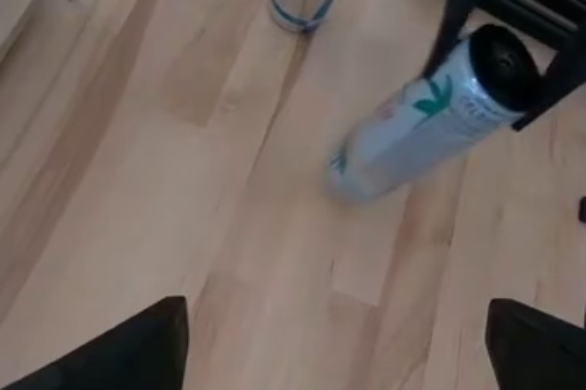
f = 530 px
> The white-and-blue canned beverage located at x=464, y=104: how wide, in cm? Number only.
5
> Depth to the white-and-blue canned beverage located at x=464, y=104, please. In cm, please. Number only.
30
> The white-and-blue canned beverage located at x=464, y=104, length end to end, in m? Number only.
0.17
